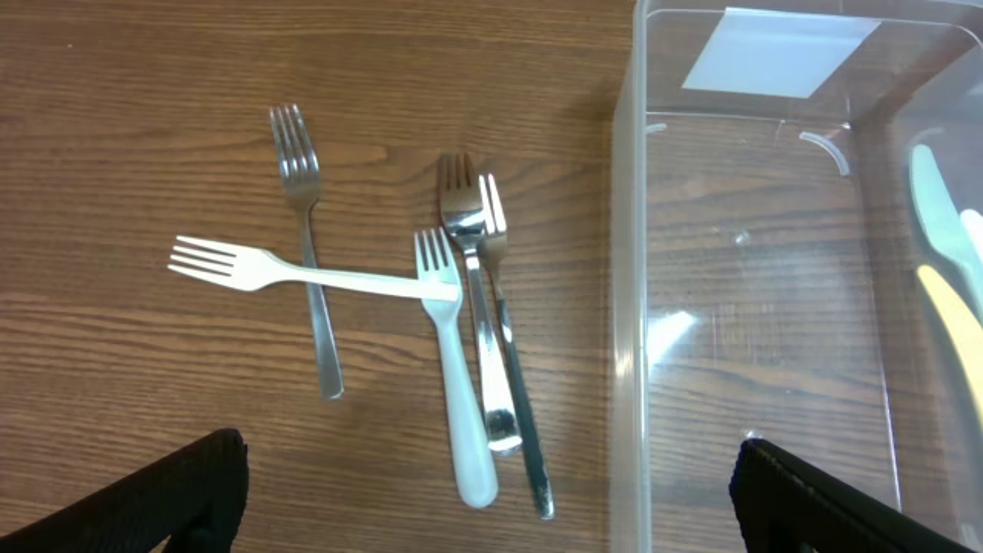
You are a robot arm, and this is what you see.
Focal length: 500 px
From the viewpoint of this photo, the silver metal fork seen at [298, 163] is 326 millimetres away.
